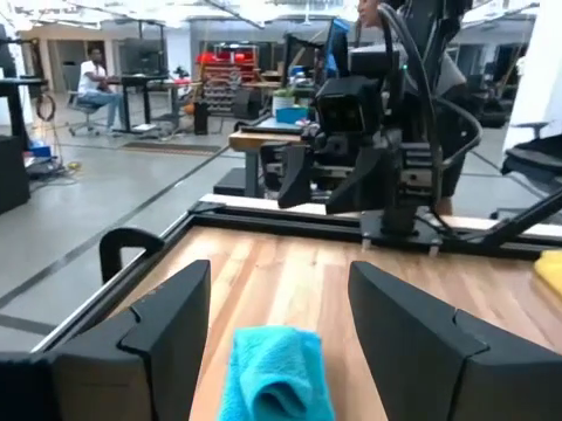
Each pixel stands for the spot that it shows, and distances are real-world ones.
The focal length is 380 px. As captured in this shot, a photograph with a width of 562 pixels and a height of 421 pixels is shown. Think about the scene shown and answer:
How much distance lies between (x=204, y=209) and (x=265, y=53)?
5.01 meters

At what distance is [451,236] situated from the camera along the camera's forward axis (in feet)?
2.13

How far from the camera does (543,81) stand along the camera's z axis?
357.8 cm

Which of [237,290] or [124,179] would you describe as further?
[124,179]

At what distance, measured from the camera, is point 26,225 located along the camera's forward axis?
262.7cm

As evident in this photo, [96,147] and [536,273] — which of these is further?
[96,147]

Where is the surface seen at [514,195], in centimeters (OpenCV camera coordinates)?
(213.4, -13.3, 363.0)

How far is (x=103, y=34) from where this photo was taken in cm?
484.6

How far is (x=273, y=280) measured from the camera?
0.54 meters

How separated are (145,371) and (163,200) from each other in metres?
3.31

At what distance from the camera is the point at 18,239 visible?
2424 mm

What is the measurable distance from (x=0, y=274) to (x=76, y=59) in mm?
3817

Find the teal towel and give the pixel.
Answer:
[278, 374]

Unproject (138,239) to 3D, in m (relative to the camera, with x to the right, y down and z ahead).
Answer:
(-0.213, 0.043, 0.553)

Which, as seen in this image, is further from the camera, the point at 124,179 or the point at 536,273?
the point at 124,179

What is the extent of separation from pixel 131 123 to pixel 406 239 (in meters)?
5.49

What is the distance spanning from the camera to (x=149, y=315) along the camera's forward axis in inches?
2.68

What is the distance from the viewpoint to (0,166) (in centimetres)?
270.2
